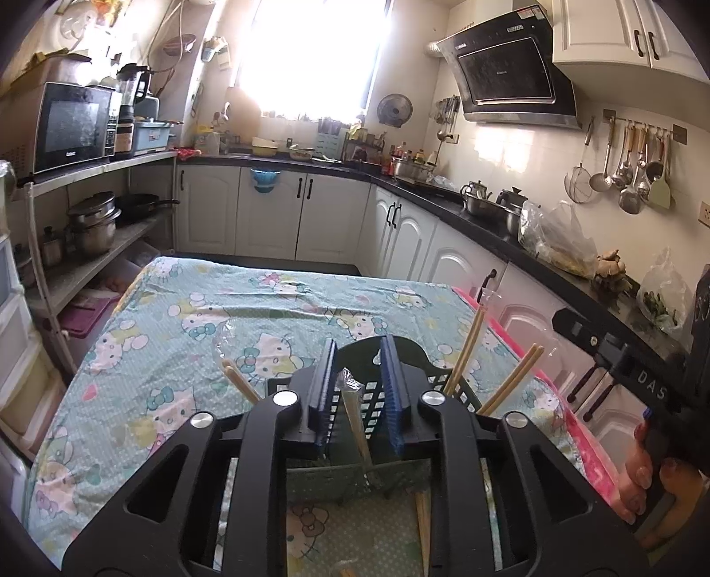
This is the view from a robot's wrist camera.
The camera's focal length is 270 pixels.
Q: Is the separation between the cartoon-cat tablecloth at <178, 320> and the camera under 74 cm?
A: yes
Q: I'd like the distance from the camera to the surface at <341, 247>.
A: 184.7 cm
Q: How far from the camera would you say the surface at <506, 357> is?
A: 47.1 cm
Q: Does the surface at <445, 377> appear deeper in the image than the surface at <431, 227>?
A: no
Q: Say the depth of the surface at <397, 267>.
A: 130.6 cm
